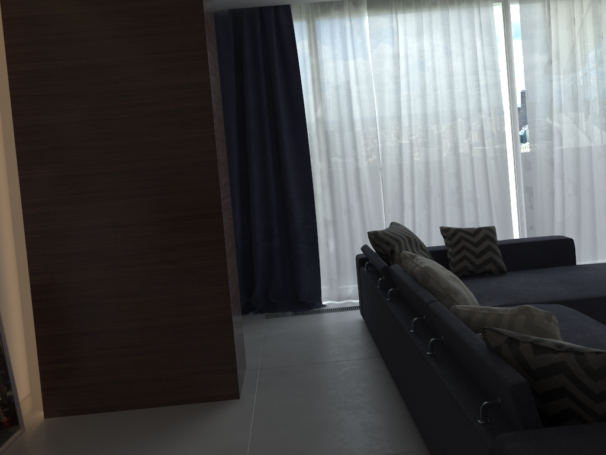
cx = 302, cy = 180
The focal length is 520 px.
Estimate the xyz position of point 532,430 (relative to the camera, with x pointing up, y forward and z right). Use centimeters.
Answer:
(-64, 134, 59)

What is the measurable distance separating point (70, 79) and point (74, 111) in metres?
0.17

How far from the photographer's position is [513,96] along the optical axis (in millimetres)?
4601

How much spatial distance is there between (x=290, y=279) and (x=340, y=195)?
84 cm

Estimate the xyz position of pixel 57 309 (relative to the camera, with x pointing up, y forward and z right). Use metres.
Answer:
(-0.68, 2.77, -1.30)

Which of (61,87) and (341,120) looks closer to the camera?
(61,87)

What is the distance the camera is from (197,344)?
2794 millimetres

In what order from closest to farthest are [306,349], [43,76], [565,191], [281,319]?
[43,76]
[306,349]
[281,319]
[565,191]

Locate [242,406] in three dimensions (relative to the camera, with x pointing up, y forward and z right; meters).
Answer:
(-1.17, 2.72, -0.31)

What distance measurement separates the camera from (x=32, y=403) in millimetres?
2897

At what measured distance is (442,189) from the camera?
452 cm

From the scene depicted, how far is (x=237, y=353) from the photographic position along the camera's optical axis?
289 centimetres

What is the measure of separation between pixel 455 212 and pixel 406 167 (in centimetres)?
58

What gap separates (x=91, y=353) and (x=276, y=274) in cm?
189

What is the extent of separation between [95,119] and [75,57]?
1.12 feet

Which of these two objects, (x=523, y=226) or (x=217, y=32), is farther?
(x=523, y=226)

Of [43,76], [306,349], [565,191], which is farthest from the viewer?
[565,191]

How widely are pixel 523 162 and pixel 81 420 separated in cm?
398

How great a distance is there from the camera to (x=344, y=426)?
7.97 ft

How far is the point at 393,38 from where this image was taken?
14.5ft

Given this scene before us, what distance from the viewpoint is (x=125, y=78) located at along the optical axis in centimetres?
274

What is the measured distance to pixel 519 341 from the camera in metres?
1.54
